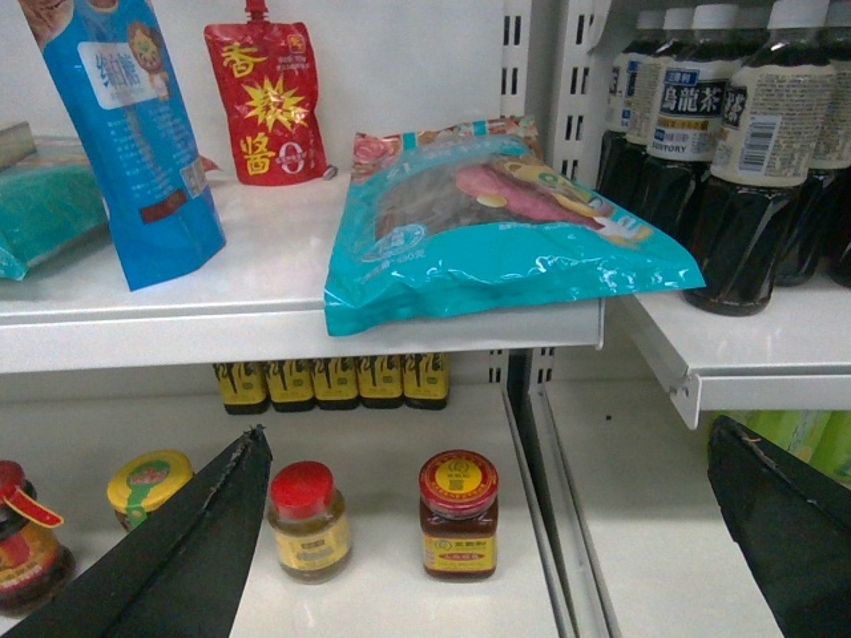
Question: Shift the hand to face the teal snack bag @ 101,47: how much over and up or down?
Answer: left 19.1 cm and up 5.7 cm

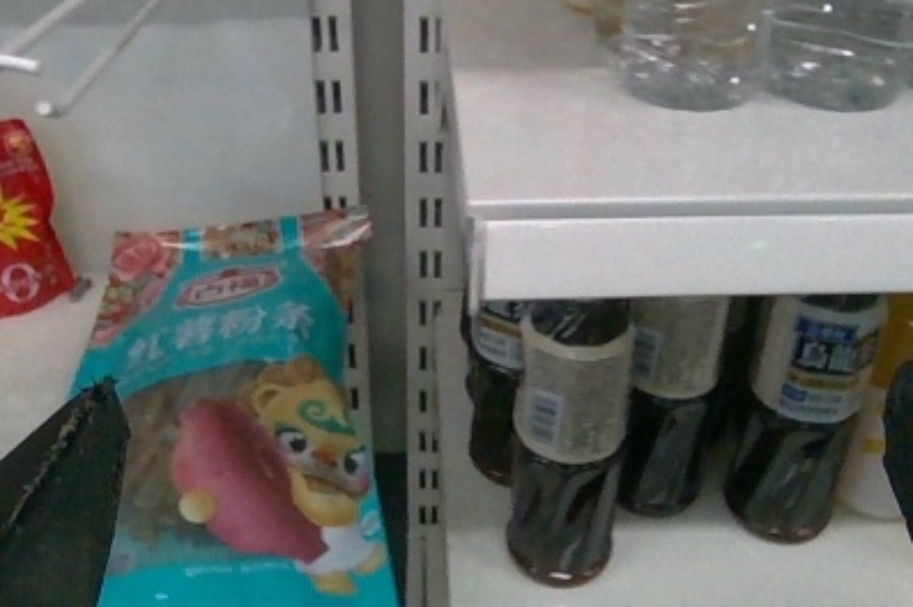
Question: Shift the hand to face the teal snack bag @ 249,559: how much over and up or down?
Answer: left 8.7 cm and down 30.2 cm

